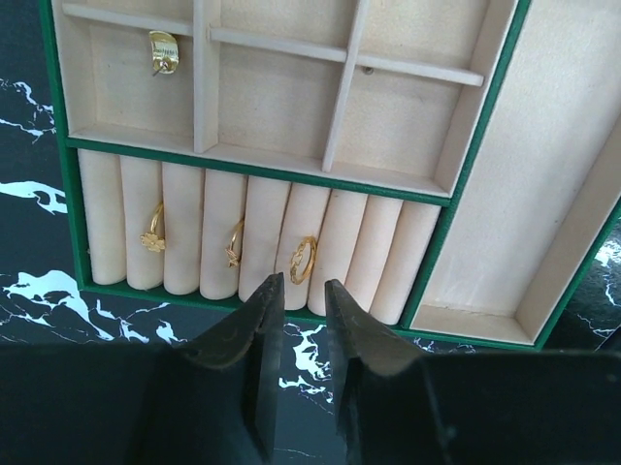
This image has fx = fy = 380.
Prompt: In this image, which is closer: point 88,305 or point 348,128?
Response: point 348,128

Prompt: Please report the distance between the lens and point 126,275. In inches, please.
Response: 6.7

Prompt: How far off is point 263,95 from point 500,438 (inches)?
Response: 5.4

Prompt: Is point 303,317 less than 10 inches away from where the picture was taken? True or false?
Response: true

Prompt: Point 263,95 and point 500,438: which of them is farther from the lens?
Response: point 263,95

